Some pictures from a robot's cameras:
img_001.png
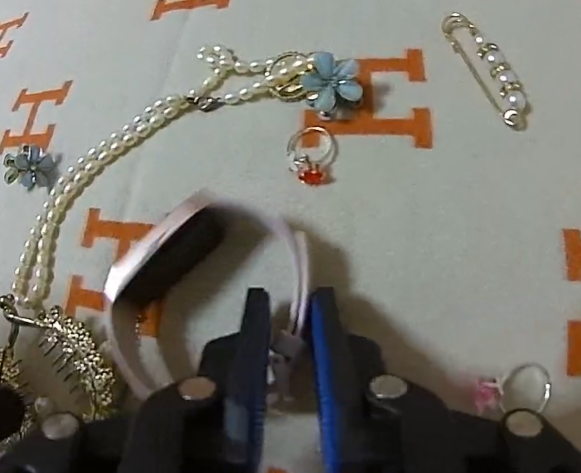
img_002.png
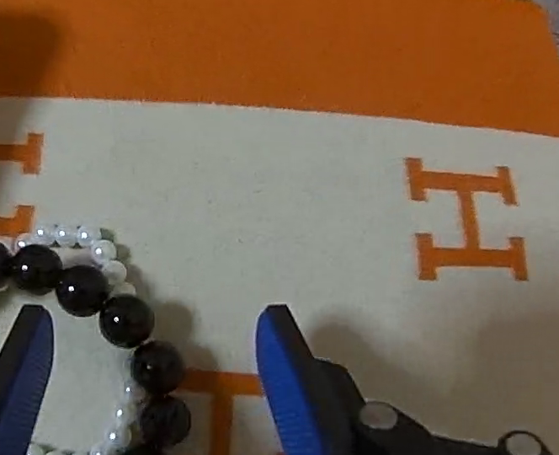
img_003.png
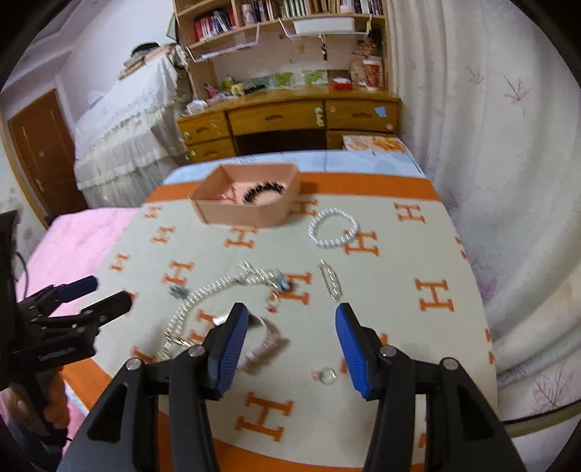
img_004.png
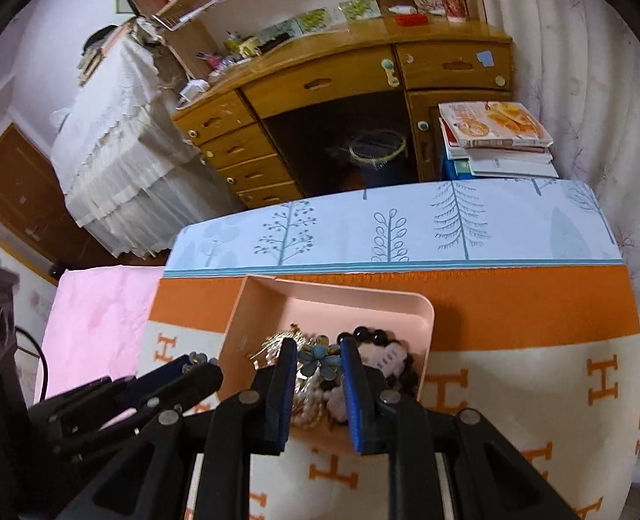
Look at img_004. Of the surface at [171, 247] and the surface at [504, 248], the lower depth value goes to the surface at [504, 248].
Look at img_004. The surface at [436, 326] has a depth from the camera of 0.213 m.
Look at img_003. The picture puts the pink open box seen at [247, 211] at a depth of 0.316 m.
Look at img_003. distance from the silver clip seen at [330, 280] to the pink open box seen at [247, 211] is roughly 0.156 m
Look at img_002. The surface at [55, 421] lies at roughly 0.137 m from the camera.
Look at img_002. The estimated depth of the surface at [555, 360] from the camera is 0.166 m.
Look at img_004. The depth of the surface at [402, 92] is 0.670 m.
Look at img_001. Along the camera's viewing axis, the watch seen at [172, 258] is 0.140 m out.
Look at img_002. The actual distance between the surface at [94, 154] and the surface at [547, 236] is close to 0.171 m.
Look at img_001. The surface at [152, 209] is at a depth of 0.162 m.
